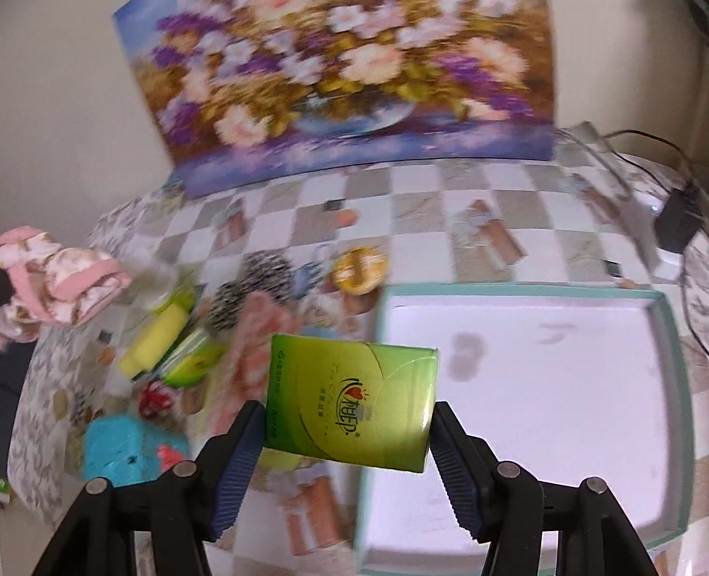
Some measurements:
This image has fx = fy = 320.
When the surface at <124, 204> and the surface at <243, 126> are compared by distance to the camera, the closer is the surface at <243, 126>.
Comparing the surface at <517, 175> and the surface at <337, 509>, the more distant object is the surface at <517, 175>.
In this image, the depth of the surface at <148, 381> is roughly 31.9 cm.
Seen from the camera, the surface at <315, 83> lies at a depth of 36.4 cm.
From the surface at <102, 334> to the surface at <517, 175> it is 62.7 cm.
